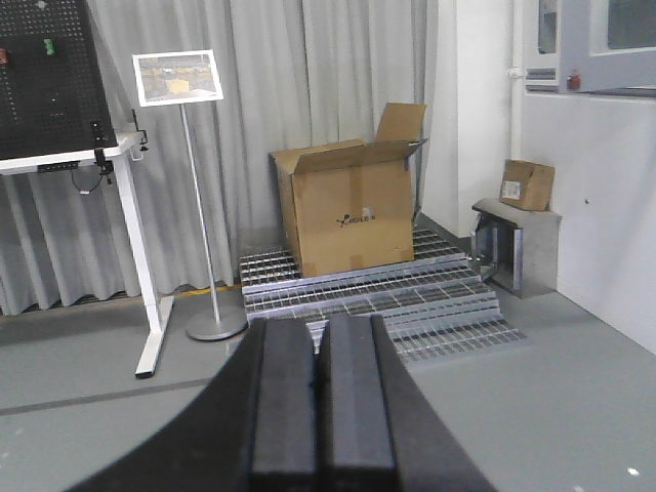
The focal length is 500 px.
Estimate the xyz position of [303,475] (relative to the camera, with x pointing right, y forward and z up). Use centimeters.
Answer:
(-0.2, 7.2, -3.6)

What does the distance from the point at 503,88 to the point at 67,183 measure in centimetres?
213.5

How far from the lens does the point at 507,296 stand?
225.4cm

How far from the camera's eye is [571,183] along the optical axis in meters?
2.064

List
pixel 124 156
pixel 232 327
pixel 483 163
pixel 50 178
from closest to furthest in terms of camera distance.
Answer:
pixel 124 156 → pixel 232 327 → pixel 50 178 → pixel 483 163

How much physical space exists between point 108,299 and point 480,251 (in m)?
1.817

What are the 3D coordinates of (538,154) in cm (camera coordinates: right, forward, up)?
(98.7, 226.4, 30.6)

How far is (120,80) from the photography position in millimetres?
2292

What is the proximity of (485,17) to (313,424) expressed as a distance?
2.637 meters

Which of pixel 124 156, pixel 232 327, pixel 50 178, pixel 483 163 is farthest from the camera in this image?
pixel 483 163

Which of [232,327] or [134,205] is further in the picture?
[232,327]

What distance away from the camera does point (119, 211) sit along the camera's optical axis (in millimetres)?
2434

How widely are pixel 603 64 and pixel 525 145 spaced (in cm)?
96.8

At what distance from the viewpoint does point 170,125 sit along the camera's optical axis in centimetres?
235.6

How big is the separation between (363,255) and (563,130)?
0.955 meters

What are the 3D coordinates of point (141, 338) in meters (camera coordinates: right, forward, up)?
(-0.747, 2.177, -0.496)

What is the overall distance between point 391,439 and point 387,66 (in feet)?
8.317

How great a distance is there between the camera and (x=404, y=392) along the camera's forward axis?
3.52 inches

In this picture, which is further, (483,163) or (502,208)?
(483,163)

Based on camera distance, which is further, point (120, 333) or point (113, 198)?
point (113, 198)

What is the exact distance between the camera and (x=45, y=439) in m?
1.607

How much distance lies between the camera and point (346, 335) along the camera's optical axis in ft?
0.343

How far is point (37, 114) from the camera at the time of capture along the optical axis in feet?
5.437
